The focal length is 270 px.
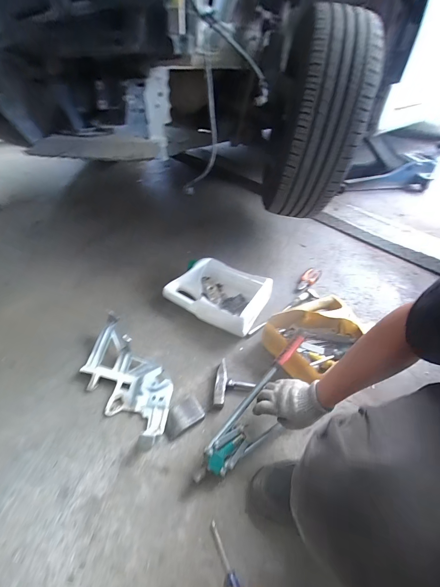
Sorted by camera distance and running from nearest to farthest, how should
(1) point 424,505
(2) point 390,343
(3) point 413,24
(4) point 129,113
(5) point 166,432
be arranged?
1. (1) point 424,505
2. (2) point 390,343
3. (5) point 166,432
4. (4) point 129,113
5. (3) point 413,24

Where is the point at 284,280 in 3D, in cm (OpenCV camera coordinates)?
(24.1, -4.9, 103.5)

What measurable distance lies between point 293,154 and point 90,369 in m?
0.810

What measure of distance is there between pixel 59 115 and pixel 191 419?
0.864 m

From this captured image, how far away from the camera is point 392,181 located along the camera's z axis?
65.07 inches

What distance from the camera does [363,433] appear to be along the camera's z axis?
214 mm

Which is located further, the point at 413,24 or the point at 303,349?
the point at 413,24

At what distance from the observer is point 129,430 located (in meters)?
0.620

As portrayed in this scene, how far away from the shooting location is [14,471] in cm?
55.8

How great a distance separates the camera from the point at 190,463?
0.590 m

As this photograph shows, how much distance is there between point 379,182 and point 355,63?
115.3 centimetres

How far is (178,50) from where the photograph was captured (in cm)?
58.8

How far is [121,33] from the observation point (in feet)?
1.888

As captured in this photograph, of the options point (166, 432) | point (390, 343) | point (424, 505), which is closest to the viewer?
point (424, 505)

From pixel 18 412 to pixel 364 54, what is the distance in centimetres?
120.6

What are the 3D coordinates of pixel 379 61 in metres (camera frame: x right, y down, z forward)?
(0.428, -0.622, 0.736)

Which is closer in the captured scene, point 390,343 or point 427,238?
point 390,343

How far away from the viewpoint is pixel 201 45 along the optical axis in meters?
0.599

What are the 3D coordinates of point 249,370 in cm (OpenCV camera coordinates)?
(8.1, 21.2, 75.2)

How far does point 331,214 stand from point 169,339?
1039mm

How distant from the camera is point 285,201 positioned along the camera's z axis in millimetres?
998

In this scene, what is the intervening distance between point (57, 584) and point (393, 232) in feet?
5.166

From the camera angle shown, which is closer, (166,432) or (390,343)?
(390,343)
